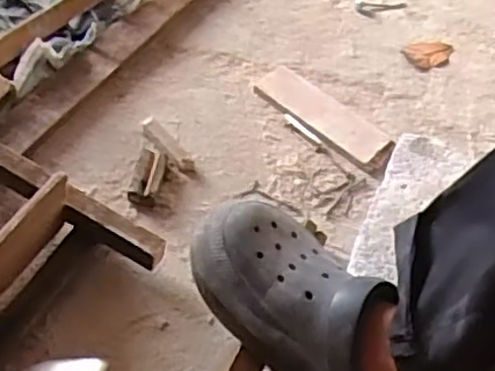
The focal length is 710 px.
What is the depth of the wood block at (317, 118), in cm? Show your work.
Edge pixels: (264, 74), (387, 160)
Real size ~ 18.0 cm
Apparent size = sqrt((387 - 264)**2 + (160 - 74)**2) = 150 px
Depth = focal length * real size / apparent size = 710 * 18.0 / 150 = 85.2 cm
